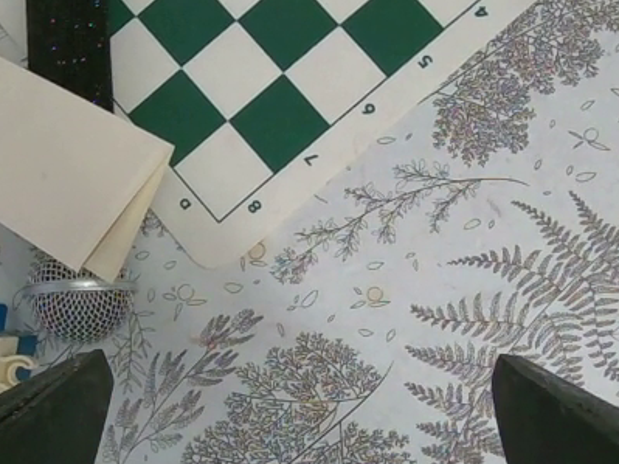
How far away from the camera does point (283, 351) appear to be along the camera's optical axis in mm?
327

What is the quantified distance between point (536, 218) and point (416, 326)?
7.9cm

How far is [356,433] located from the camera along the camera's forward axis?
0.320 m

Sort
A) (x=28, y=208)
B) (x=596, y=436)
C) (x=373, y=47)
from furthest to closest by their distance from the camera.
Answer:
(x=373, y=47), (x=28, y=208), (x=596, y=436)

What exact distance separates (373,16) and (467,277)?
139mm

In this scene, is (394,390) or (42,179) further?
(394,390)

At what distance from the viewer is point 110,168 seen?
285 millimetres

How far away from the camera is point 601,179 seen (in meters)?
0.328

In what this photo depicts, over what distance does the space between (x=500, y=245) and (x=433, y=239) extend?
0.107ft

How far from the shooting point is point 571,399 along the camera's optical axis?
0.359 feet

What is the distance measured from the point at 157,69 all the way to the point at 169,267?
10.2 centimetres

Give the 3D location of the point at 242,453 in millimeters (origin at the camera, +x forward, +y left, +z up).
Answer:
(322, 33, -110)

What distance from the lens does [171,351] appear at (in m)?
0.331

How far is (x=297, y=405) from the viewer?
0.324 m

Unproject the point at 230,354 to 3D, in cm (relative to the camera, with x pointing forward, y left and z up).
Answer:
(32.9, 3.9, -6.1)

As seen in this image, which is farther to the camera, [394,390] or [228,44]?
[228,44]

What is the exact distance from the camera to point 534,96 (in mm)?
335

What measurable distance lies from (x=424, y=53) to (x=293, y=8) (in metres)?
0.070

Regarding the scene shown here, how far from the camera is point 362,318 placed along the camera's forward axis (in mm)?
327

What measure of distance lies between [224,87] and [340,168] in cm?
7.2

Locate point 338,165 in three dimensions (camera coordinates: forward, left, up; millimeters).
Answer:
(336, -15, 32)

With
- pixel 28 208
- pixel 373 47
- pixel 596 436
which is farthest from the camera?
pixel 373 47
